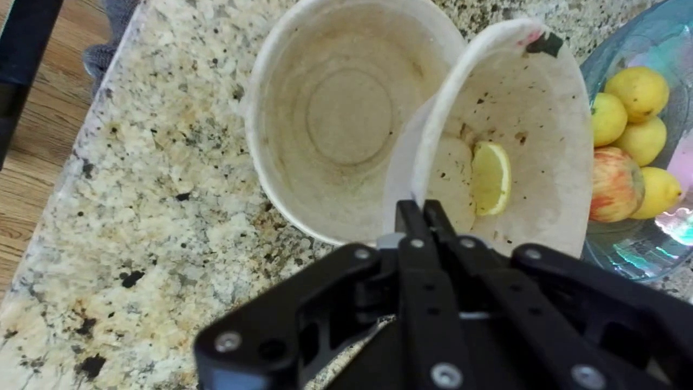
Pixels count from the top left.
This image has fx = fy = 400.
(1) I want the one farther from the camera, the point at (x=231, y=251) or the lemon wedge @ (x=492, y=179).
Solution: the point at (x=231, y=251)
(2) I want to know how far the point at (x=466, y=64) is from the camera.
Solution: about 169 millimetres
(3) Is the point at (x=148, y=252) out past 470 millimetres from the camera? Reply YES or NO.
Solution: NO
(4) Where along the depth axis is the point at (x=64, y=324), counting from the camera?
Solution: about 309 millimetres
